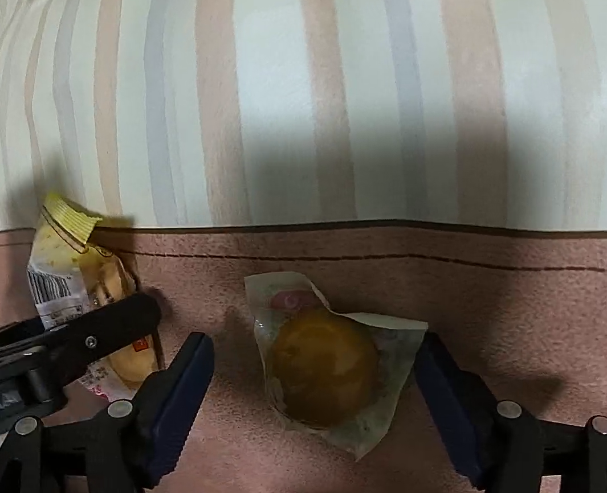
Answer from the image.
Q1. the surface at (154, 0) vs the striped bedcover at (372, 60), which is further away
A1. the surface at (154, 0)

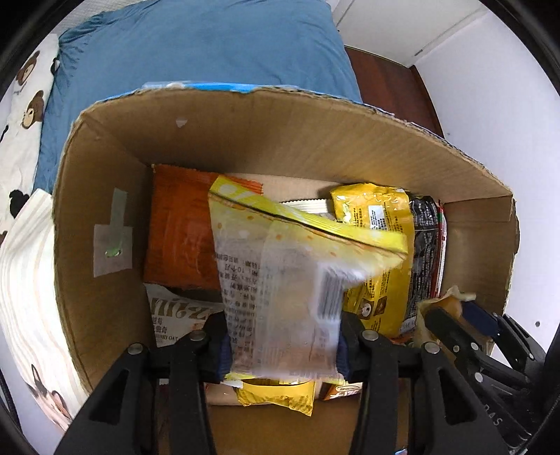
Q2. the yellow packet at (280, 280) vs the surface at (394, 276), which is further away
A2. the surface at (394, 276)

